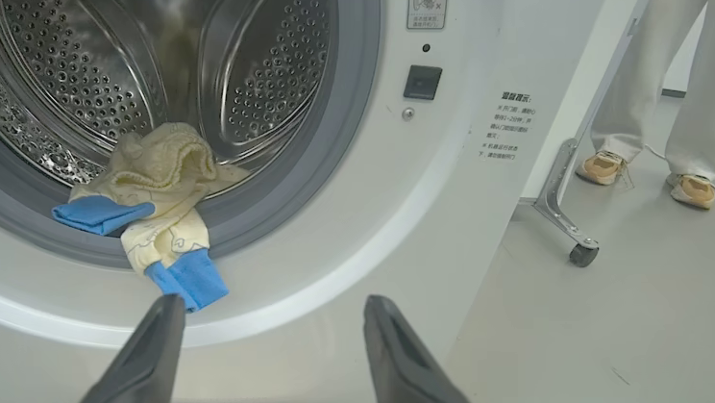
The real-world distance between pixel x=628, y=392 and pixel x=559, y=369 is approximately 11.2 centimeters.
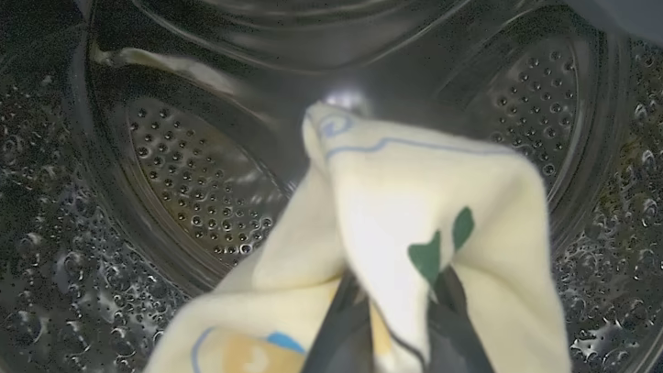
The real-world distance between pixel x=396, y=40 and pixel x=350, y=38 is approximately 4.1 centimeters.
